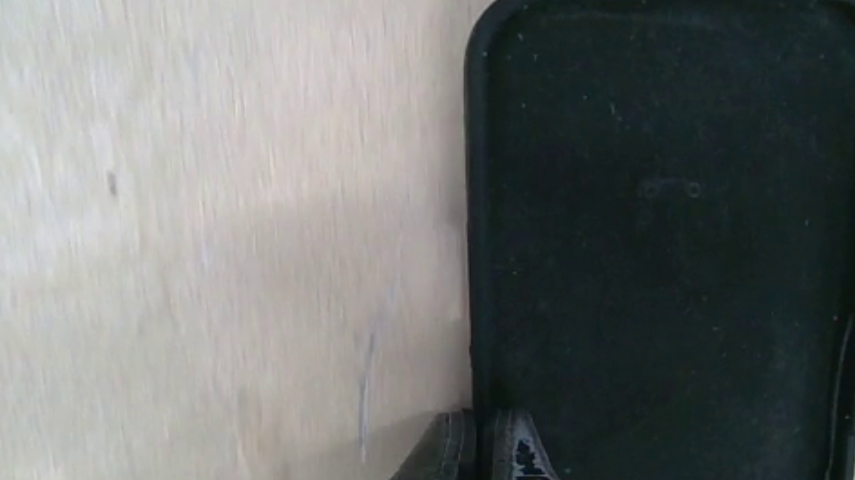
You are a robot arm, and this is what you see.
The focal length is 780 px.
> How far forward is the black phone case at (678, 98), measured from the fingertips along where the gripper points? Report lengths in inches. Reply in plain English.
Measured along the approach axis, the fingertips are short of the black phone case at (678, 98) by 1.6 in.
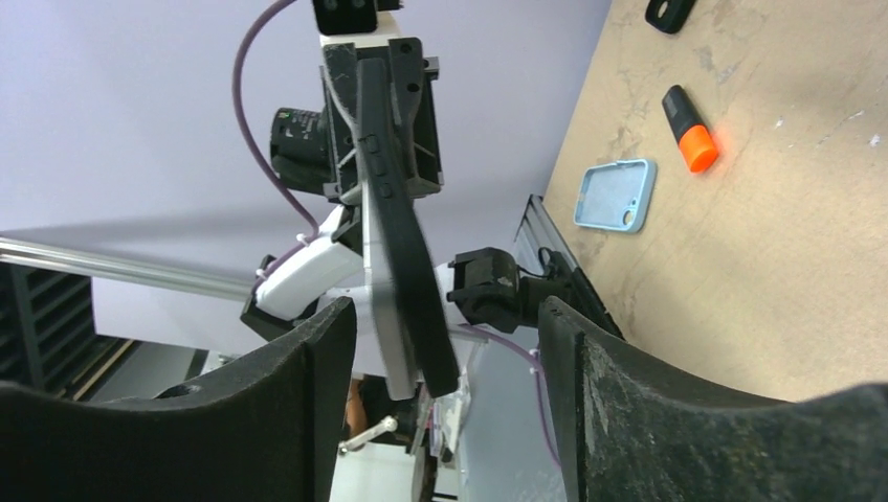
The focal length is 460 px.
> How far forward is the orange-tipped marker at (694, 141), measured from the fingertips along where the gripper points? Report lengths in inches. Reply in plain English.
Measured along the approach axis, the fingertips are short of the orange-tipped marker at (694, 141) by 8.9 in.
